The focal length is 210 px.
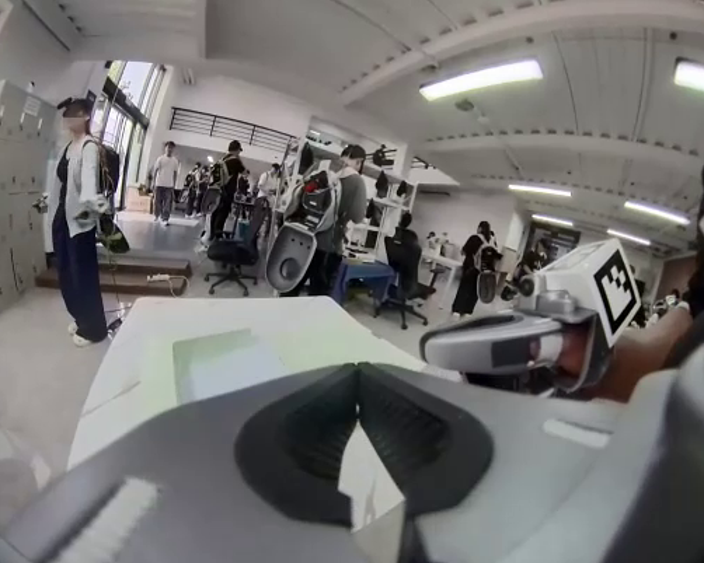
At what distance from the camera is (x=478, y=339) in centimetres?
13.6

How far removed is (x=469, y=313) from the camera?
9.862ft

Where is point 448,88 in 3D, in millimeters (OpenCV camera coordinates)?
(936, -1817, 1436)

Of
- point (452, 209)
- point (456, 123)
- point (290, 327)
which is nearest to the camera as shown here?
point (290, 327)

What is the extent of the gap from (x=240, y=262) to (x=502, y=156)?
4585 mm

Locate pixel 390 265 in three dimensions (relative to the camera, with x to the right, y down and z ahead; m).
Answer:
(0.457, -0.188, 2.460)

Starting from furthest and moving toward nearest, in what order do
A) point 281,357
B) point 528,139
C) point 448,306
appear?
point 448,306 > point 528,139 > point 281,357

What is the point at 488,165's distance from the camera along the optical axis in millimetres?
3596

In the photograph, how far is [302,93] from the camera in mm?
2166

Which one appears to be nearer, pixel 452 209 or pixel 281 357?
pixel 281 357

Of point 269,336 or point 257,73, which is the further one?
point 257,73

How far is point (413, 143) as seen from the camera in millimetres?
3456

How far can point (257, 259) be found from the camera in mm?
2398

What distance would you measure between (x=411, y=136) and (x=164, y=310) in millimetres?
4377

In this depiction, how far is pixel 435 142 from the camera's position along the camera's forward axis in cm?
329.5

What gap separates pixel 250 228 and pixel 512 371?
2.621 metres

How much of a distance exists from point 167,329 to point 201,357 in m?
0.170

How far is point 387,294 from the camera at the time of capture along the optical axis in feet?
8.324

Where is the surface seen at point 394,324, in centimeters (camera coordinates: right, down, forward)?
(51.4, 51.9, 250.7)

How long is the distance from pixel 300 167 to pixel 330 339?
2.153m

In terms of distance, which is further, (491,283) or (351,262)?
(491,283)

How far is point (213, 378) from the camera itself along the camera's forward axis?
0.358 m

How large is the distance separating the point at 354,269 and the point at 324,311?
126.5 centimetres
